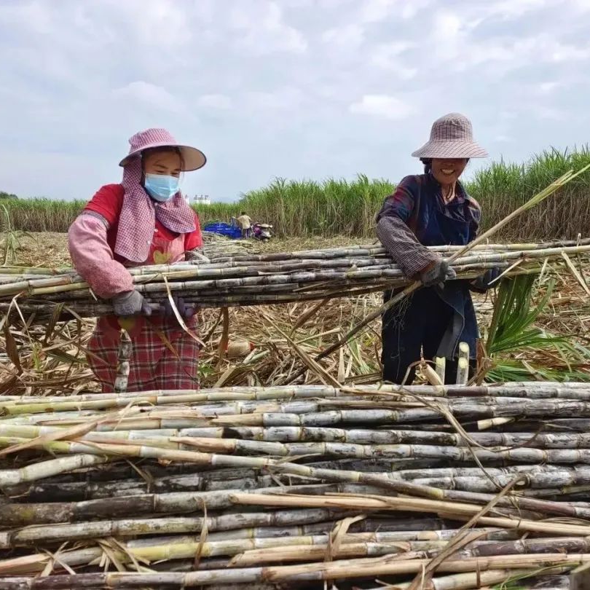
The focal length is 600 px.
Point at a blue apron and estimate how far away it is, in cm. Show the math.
Position in the image: (452, 292)
Edges: (430, 175), (454, 358)
Apparent span = √((454 - 430)² + (358 - 175)²) = 185 px
Real span ≈ 86.8 cm
Depth = focal length · real span / apparent span = 600 · 86.8 / 185 = 281.5 cm
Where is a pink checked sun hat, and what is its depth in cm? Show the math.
Position in the image: (163, 141)
Edges: (129, 140), (205, 157)
Apparent span = √((205 - 129)² + (157 - 140)²) = 78 px
Real span ≈ 32.6 cm
Depth = focal length · real span / apparent span = 600 · 32.6 / 78 = 250.8 cm
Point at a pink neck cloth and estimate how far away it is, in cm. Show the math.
Position in the image: (147, 216)
Edges: (140, 159), (143, 262)
Apparent span = √((143 - 140)² + (262 - 159)²) = 103 px
Real span ≈ 42.5 cm
Depth = focal length · real span / apparent span = 600 · 42.5 / 103 = 247.6 cm
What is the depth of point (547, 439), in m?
1.949
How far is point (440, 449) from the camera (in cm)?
188.3
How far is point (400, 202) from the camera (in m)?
2.756
